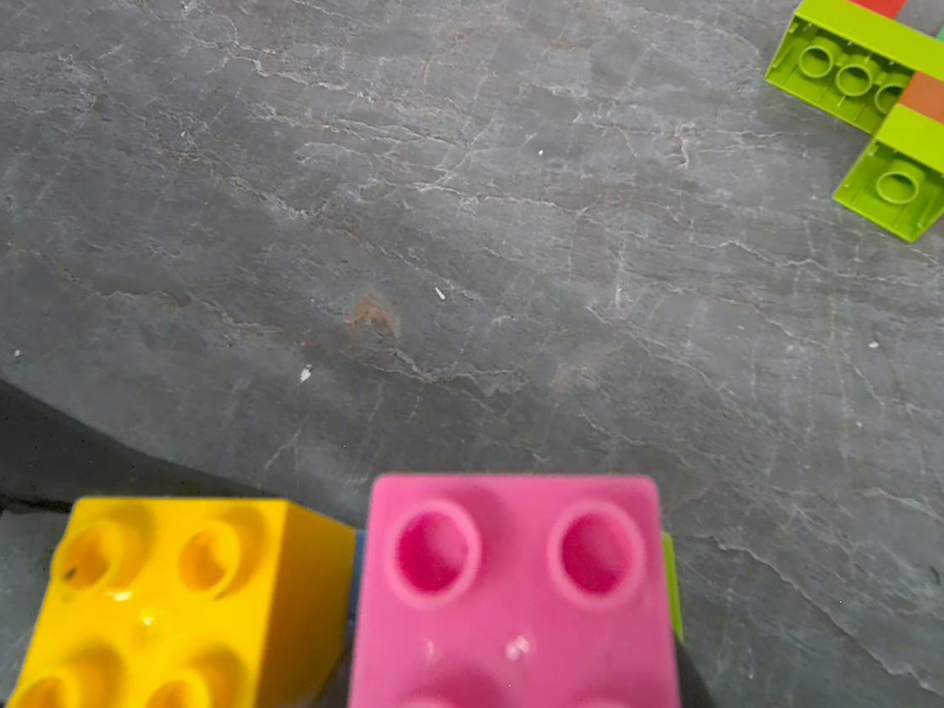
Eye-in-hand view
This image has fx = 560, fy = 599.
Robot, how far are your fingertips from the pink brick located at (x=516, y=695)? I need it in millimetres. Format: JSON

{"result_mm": 46}

